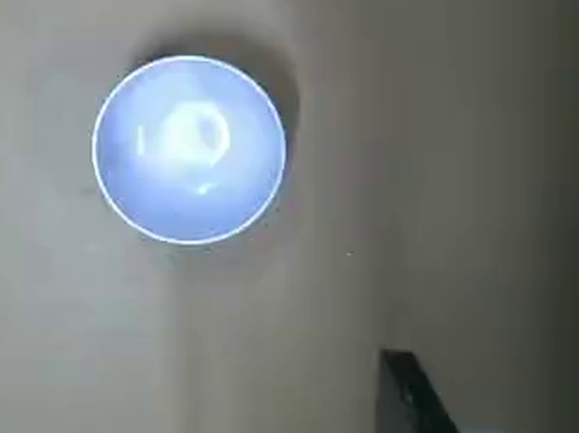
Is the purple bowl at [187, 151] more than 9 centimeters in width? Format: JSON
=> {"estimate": true}
